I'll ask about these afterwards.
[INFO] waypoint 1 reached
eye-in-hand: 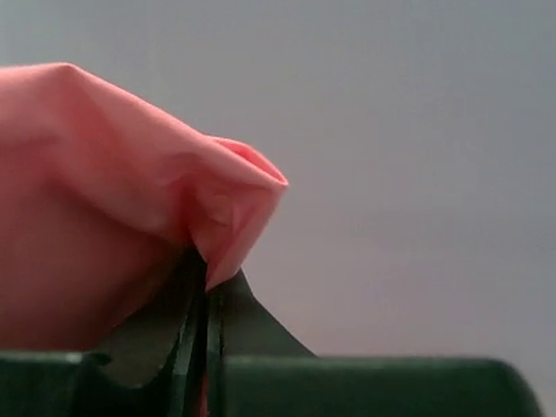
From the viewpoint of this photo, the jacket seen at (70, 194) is 5 inches away.
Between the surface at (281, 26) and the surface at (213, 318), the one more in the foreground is the surface at (213, 318).
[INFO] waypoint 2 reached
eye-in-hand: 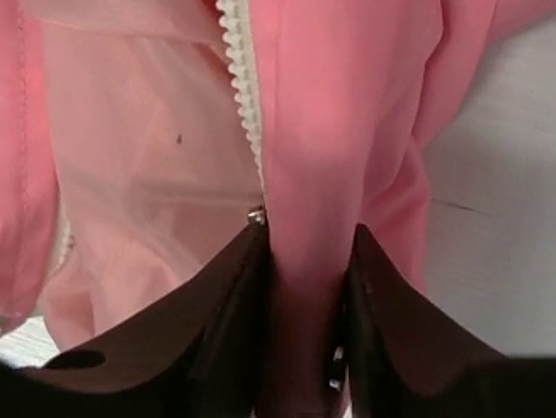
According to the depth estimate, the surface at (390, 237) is 6 inches from the camera.
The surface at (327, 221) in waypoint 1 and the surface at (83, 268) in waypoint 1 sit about 18 inches from each other.
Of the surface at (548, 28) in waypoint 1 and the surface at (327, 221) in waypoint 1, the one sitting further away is the surface at (327, 221) in waypoint 1.
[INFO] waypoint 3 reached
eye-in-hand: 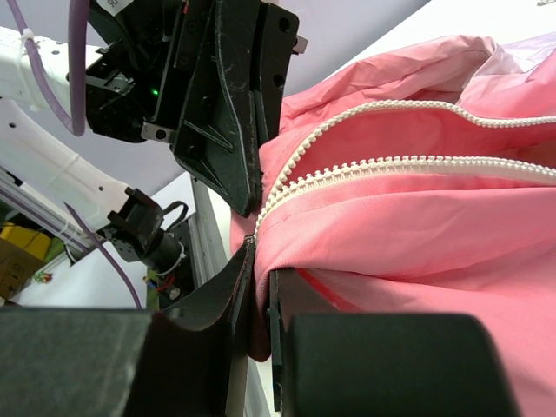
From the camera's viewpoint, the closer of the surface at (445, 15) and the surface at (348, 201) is the surface at (348, 201).
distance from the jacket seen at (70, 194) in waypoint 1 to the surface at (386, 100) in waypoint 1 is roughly 18 inches
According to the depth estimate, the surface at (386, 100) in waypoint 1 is 21 inches from the camera.
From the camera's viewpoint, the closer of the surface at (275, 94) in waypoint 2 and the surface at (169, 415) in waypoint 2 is the surface at (169, 415) in waypoint 2.
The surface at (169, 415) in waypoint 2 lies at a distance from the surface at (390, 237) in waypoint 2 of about 3 inches.
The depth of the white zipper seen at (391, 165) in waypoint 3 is 5 inches.
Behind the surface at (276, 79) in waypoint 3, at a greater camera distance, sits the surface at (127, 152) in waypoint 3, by 23 inches.
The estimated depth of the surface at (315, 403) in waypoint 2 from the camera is 5 inches.
